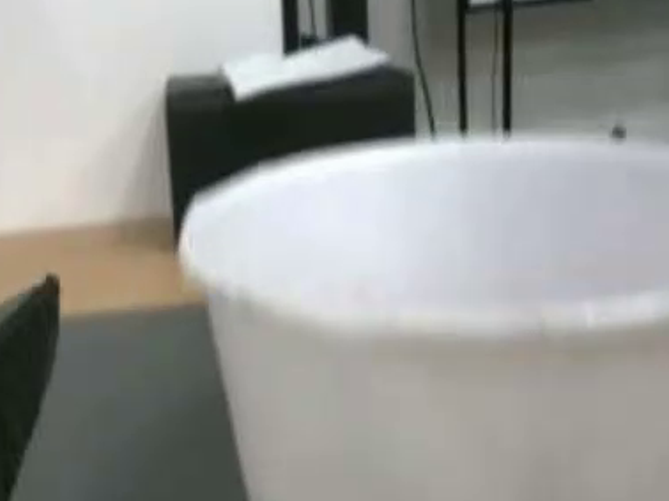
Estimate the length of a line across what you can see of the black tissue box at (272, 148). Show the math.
Physical span: about 18.3 cm
Endpoints: (168, 156), (394, 139)
Apparent span = sqrt((394 - 168)^2 + (156 - 139)^2) = 227 px
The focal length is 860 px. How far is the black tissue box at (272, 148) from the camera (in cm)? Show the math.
Depth = focal length * physical span / apparent span = 860 * 18.3 / 227 = 69.3 cm
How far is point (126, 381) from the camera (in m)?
0.491
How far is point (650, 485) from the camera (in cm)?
26.7
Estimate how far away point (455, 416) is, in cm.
24.7
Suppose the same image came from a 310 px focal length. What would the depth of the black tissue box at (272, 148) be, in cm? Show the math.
Depth = focal length * physical span / apparent span = 310 * 18.3 / 227 = 25.0 cm
